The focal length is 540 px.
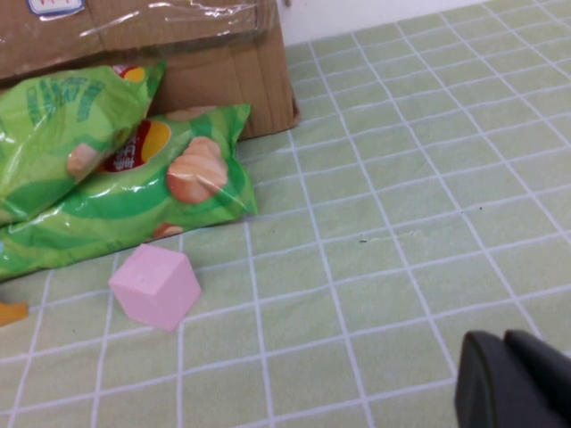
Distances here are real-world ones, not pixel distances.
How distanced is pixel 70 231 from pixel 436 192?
0.834ft

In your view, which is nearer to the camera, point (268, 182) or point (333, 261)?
point (333, 261)

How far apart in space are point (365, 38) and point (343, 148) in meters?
0.207

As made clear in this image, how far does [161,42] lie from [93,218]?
0.141 metres

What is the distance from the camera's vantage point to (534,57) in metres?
0.499

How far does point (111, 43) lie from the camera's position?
398 mm

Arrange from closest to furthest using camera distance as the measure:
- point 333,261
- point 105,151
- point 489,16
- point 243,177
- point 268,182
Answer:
point 105,151 < point 333,261 < point 243,177 < point 268,182 < point 489,16

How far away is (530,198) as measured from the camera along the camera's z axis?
1.189 ft

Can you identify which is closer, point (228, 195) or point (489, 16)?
point (228, 195)

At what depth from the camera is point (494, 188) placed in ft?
1.233

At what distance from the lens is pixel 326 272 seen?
344mm

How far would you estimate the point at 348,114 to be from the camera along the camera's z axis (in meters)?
0.482

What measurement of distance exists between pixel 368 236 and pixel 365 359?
0.096 meters

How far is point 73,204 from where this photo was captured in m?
0.361

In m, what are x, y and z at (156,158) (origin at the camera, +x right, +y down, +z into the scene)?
(-0.087, -0.046, 0.369)

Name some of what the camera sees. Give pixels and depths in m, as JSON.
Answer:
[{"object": "pink cube", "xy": [156, 285], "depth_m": 0.312}]

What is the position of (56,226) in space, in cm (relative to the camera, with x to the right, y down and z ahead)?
(-15.2, 0.0, 36.5)

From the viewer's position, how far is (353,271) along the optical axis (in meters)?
0.341
